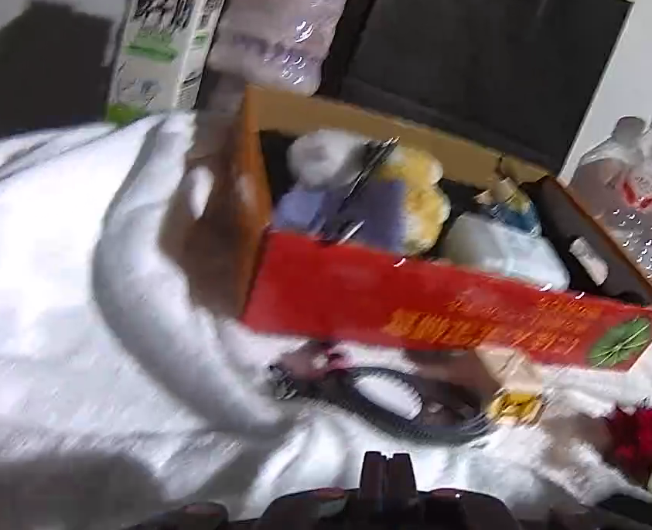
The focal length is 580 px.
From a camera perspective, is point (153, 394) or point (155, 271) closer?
point (153, 394)

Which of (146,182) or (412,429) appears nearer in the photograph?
(412,429)

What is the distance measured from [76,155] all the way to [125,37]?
0.212 m

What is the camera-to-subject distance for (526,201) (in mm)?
512

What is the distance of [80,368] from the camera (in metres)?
0.259

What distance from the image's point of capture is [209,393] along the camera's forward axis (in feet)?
0.849

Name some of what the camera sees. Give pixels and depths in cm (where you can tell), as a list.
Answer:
- coiled cable (401,405)
- red flower (644,431): 29.0 cm
- white towel (6,301): 26.4 cm
- red box (439,316): 33.8 cm

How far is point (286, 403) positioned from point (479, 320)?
0.147m

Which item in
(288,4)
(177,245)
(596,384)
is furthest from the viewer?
(288,4)

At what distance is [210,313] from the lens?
12.67 inches

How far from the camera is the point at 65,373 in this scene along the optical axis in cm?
25.2

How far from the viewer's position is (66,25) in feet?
2.128

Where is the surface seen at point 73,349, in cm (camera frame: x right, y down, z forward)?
(-12.8, 3.9, 27.0)

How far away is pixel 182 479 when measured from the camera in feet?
0.654

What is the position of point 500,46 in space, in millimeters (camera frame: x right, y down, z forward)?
(172, -227, 544)

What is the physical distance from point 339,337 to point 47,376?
0.545ft

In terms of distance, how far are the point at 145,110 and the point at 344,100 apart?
0.196 meters

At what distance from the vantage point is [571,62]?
53.4cm
